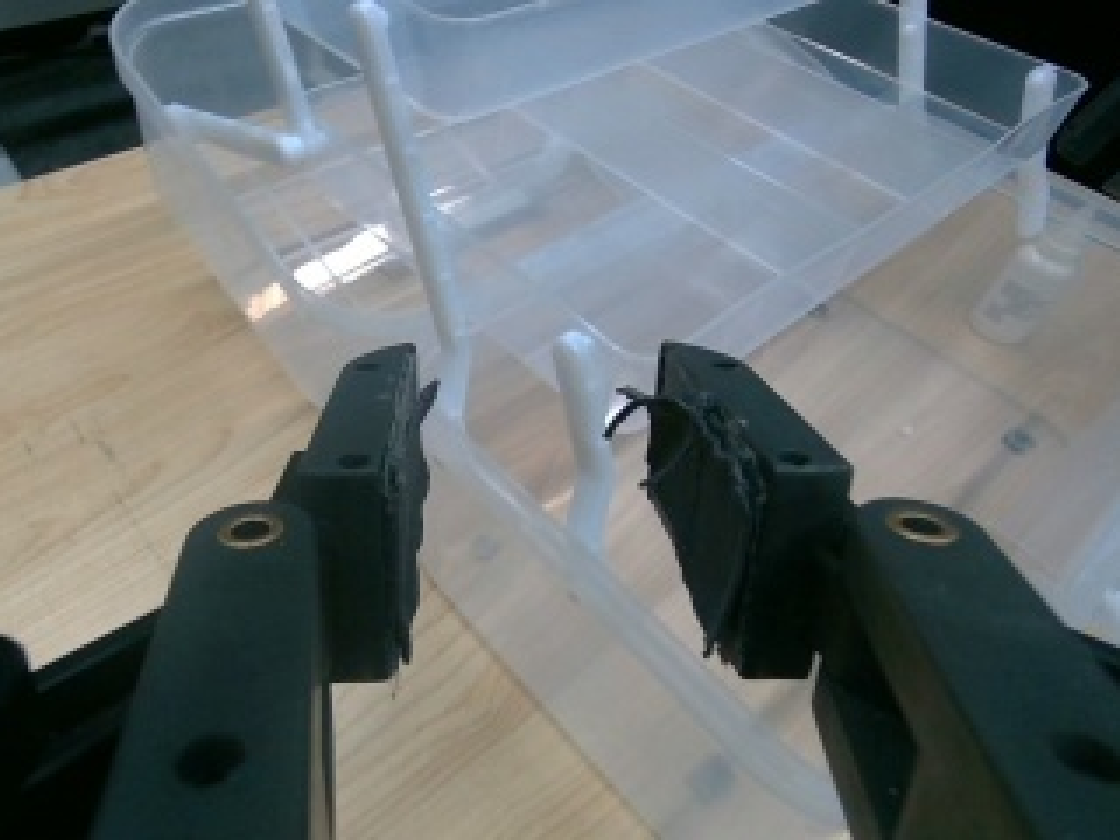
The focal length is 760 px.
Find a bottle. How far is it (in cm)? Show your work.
Location: (1041, 271)
Endpoints: (1017, 255), (1061, 289)
Size in pixels = √((1061 − 1017)² + (289 − 255)²) = 56 px
Real size ≈ 2.8 cm
Distance = focal length × real size ÷ size in pixels = 760 × 2.8 ÷ 56 = 38.0 cm
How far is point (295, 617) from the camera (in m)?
0.063
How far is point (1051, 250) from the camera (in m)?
0.359
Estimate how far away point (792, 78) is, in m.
0.352
